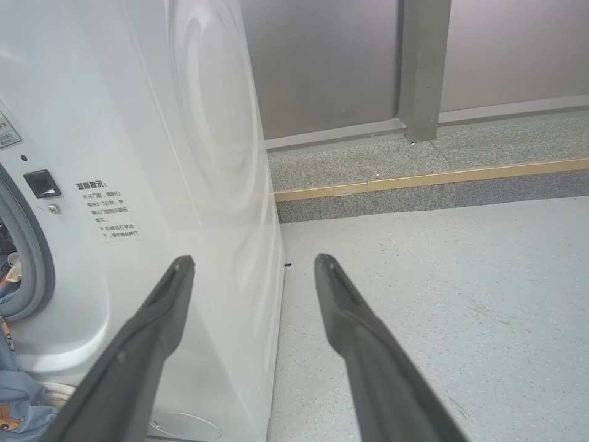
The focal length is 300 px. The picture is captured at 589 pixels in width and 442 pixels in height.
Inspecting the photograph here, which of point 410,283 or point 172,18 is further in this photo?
point 410,283

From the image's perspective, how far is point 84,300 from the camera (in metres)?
0.294

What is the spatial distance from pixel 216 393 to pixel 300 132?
981mm

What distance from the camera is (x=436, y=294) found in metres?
0.694

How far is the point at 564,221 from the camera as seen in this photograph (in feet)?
2.760

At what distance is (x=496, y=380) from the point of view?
0.534 m

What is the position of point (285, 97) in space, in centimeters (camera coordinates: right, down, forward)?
(-3.3, -44.2, 108.3)

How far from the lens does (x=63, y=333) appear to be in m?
0.332

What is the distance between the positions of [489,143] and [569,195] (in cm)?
25.2

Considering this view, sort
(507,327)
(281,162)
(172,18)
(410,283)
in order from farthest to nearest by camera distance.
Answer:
(281,162), (410,283), (507,327), (172,18)

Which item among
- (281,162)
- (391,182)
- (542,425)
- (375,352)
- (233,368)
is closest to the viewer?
(375,352)

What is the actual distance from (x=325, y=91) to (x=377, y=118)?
217 mm

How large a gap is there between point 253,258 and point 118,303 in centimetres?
22.7

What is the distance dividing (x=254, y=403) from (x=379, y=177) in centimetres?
71.1

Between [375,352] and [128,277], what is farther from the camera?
[128,277]

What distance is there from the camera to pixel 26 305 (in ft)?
1.007

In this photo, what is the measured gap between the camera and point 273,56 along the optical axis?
39.54 inches

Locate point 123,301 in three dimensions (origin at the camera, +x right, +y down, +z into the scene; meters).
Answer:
(-0.157, 0.075, 0.260)

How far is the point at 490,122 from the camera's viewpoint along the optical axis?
3.668 feet

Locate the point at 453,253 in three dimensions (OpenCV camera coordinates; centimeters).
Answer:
(38.9, 7.9, 79.3)

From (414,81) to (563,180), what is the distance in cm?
49.2

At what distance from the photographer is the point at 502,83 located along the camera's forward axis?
3.449ft

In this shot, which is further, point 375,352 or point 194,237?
point 194,237
